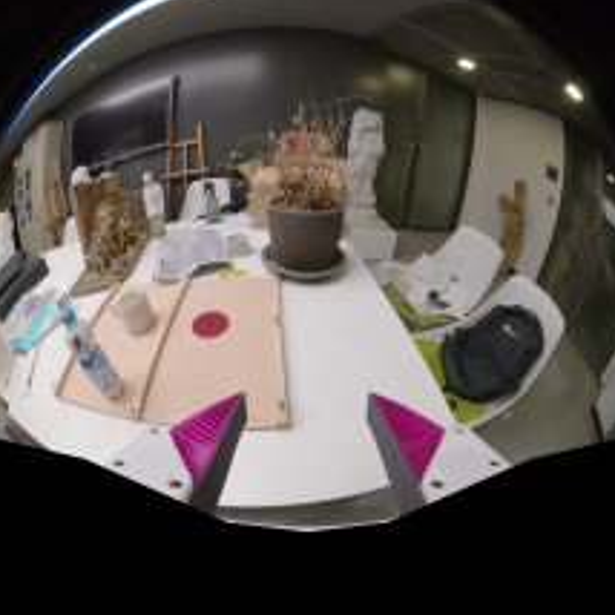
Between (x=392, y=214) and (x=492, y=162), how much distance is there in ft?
6.18

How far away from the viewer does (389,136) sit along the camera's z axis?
242.0 cm

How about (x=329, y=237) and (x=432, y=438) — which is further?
(x=329, y=237)

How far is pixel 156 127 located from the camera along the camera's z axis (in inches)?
65.54

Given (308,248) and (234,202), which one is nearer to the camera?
(308,248)

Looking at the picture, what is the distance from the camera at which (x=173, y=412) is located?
0.38 m

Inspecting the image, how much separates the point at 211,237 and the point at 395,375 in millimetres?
836

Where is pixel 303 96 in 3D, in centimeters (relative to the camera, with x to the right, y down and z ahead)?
(-4.9, -217.7, 188.7)

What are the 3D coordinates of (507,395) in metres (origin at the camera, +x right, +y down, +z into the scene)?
(0.759, 0.339, 0.674)

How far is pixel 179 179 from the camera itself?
84.40 inches

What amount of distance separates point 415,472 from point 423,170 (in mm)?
3633

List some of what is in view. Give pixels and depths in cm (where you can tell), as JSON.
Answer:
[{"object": "large potted dry plant", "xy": [306, 219], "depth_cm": 62.9}, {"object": "dark red disc", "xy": [211, 323], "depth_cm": 56.7}, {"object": "pale cup", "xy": [136, 311], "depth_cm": 48.3}, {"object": "white table", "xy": [331, 343], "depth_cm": 54.5}, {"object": "black bag", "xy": [495, 352], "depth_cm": 68.6}, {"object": "clear plastic water bottle", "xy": [93, 357]}]

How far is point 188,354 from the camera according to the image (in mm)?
485

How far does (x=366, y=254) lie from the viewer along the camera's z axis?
235.7 centimetres

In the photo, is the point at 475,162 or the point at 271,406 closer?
the point at 271,406

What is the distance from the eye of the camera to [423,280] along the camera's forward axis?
1291 mm

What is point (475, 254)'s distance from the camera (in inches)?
43.72

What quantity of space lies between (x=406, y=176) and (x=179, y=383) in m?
3.38
